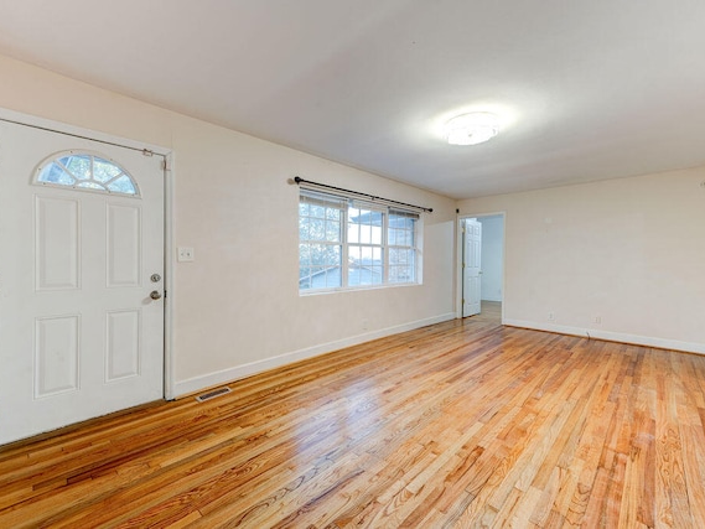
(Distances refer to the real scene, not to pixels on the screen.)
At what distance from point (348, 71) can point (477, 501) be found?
8.38ft

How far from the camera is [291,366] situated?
11.3ft

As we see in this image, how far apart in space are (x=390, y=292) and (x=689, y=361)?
3652mm

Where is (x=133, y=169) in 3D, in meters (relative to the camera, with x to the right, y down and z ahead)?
(-1.72, -0.75, 2.43)

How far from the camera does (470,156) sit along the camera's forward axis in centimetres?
369

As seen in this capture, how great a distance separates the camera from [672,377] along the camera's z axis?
3.23 metres

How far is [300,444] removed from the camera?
2.01 metres

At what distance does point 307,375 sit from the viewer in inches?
124

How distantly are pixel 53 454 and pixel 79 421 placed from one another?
35cm

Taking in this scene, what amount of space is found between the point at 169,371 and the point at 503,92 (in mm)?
3416

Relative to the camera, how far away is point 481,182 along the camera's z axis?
16.1ft

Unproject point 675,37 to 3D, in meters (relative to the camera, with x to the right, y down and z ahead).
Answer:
(1.73, -1.21, 1.69)

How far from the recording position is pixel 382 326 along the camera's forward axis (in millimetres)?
4700

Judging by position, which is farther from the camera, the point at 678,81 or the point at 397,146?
the point at 397,146

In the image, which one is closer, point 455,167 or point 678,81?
point 678,81

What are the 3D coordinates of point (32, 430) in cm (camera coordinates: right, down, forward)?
(-211, 110, 204)

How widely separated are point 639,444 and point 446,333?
2960 mm

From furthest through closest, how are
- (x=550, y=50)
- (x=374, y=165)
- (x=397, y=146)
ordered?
(x=374, y=165) > (x=397, y=146) > (x=550, y=50)

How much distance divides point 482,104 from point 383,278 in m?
2.83

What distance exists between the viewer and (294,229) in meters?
3.55

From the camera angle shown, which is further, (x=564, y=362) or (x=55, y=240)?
(x=564, y=362)

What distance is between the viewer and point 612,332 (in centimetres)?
468

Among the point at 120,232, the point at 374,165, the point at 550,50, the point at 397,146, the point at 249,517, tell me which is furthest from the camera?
the point at 374,165
